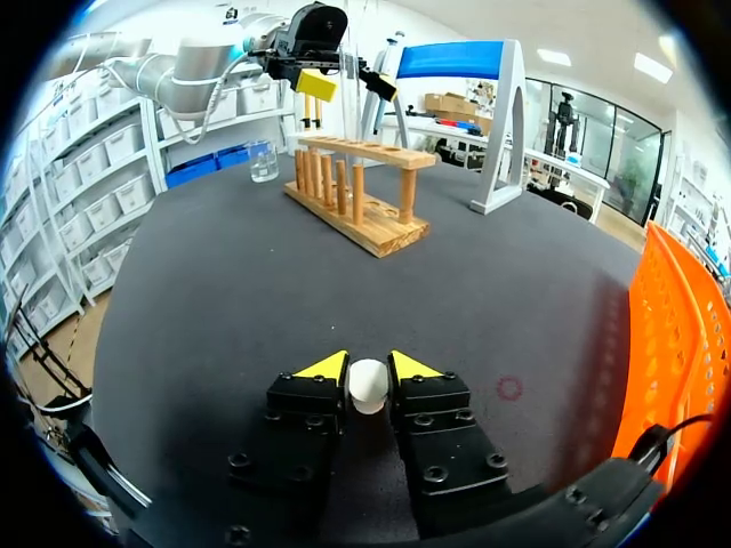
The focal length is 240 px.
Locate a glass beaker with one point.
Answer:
[262, 161]

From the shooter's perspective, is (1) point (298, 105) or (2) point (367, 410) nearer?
(2) point (367, 410)

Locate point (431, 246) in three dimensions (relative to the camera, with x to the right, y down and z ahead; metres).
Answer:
(0.059, -0.020, 0.230)

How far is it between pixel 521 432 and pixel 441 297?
0.11 metres

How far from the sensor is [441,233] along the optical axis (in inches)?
9.87

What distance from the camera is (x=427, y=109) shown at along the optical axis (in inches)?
112.01

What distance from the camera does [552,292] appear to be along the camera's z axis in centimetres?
16.9

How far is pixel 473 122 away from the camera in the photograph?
2562 millimetres

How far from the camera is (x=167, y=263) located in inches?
8.35

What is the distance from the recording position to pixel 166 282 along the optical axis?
18.5 centimetres

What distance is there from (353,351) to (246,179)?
0.49 meters

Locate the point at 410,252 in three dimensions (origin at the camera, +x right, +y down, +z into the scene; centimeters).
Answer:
(3.7, -1.3, 22.1)

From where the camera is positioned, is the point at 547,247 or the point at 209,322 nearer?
the point at 209,322

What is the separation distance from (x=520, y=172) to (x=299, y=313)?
41.0 centimetres

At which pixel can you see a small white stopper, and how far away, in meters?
(368,386), 0.093 meters

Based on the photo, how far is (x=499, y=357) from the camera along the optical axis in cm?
12.7

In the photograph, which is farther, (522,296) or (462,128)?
(462,128)

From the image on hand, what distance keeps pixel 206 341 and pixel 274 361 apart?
5.9 centimetres

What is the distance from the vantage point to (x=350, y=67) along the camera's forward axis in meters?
0.19
